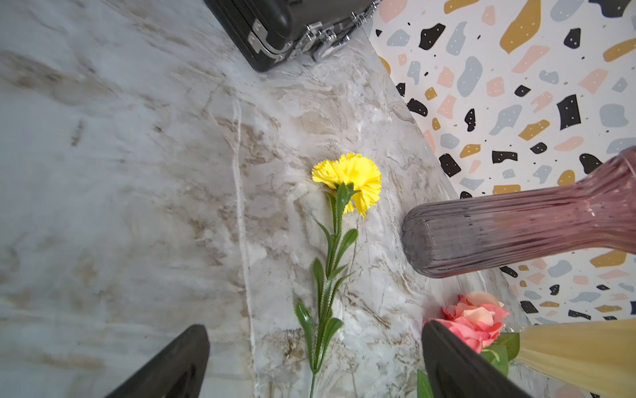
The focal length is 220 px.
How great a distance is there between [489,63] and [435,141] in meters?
0.15

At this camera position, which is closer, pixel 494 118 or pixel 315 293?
pixel 315 293

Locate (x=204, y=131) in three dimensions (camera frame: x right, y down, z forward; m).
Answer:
(-0.091, -0.059, 0.185)

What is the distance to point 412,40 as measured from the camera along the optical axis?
415mm

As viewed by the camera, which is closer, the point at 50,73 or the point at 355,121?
the point at 50,73

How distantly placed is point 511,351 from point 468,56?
1.466 ft

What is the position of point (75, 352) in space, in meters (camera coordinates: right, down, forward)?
(-0.124, 0.071, 0.116)

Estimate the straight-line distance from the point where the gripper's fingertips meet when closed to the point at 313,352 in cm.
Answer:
11.6

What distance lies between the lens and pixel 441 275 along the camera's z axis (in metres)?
0.31

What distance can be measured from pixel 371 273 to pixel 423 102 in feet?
1.23

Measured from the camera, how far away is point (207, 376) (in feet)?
0.48

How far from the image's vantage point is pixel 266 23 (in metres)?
0.19

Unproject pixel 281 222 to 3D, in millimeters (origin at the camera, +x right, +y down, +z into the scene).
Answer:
(-31, 13, 210)

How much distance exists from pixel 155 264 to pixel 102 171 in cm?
6.4

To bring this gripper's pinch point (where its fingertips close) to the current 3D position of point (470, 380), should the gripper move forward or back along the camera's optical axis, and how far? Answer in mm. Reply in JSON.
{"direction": "back", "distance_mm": 30}

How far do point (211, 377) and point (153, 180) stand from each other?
0.13 meters

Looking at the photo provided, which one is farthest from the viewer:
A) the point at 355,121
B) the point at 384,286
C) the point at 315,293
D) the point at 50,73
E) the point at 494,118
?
the point at 494,118

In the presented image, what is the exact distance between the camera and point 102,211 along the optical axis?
0.444ft

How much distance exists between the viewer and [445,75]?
1.380 ft

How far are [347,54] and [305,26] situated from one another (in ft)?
0.57

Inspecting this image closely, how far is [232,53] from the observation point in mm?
220

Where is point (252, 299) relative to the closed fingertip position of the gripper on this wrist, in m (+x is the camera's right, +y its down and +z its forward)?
(-0.049, 0.018, 0.081)

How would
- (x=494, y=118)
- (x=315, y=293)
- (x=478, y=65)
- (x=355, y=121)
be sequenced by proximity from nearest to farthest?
(x=315, y=293)
(x=355, y=121)
(x=478, y=65)
(x=494, y=118)

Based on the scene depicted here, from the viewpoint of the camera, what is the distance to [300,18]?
20.0 cm

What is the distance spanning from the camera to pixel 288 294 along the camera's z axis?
7.75 inches

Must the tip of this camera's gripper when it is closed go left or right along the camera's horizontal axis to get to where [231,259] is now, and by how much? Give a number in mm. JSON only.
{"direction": "left", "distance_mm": 65}

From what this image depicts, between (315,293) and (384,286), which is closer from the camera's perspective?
(315,293)
